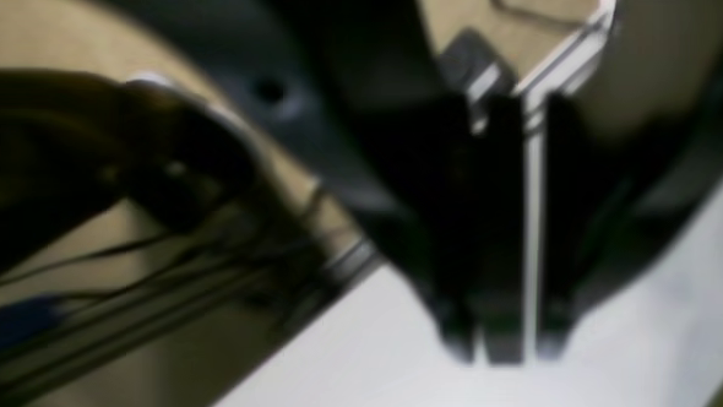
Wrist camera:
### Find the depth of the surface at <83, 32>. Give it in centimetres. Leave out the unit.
139.4

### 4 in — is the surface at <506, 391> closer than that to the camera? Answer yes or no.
No.

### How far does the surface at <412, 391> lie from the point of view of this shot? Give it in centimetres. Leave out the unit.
24.6

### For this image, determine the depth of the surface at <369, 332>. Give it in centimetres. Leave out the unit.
25.0

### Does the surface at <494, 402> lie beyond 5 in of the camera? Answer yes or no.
Yes.

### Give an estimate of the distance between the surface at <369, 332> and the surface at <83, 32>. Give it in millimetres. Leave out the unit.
1291

